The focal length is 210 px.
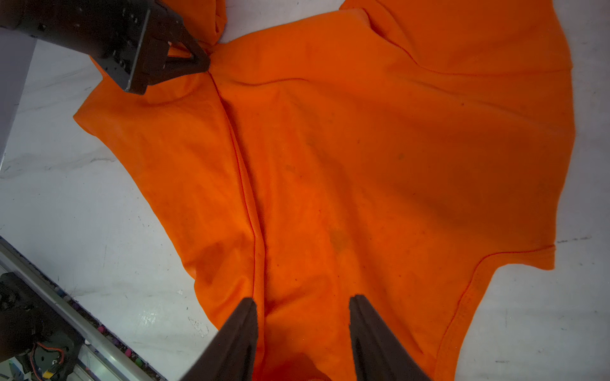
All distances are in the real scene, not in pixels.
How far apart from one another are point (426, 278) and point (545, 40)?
20.9 cm

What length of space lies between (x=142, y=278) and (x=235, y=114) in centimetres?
23.8

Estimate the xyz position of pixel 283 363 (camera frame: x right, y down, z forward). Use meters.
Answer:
(-0.019, 0.169, 0.219)

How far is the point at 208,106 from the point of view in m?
0.239

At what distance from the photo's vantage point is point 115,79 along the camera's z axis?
0.170 metres

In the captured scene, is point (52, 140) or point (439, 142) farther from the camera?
point (52, 140)

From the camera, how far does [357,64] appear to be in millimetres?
209

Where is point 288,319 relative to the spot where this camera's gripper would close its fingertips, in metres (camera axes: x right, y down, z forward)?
(-0.015, 0.078, 0.127)

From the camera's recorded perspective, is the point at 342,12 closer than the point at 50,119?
Yes

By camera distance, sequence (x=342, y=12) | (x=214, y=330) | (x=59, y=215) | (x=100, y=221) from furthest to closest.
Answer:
(x=59, y=215), (x=100, y=221), (x=214, y=330), (x=342, y=12)

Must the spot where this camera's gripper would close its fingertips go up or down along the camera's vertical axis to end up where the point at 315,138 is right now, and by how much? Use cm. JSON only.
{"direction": "up", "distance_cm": 9.7}

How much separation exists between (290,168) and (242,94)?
0.318 feet

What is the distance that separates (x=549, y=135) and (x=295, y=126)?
0.214 metres

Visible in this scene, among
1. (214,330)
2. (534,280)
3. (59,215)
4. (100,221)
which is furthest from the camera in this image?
(59,215)

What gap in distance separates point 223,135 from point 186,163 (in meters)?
0.051

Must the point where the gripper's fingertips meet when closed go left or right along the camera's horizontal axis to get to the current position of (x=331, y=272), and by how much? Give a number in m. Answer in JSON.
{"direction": "right", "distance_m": 0.029}

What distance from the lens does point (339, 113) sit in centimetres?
21.9

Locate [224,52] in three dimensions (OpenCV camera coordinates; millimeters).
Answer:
(-90, -145, 249)

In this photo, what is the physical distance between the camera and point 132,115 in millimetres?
241

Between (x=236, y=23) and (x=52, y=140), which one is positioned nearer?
(x=236, y=23)

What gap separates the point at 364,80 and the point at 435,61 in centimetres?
6.3

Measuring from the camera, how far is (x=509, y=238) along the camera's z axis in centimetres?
17.7

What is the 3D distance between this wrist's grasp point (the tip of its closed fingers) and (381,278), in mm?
134

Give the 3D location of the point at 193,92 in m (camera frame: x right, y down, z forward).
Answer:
(-0.123, -0.100, 0.245)

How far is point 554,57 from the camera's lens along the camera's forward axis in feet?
0.565

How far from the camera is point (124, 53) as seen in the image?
0.163 meters

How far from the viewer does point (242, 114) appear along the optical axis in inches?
9.77
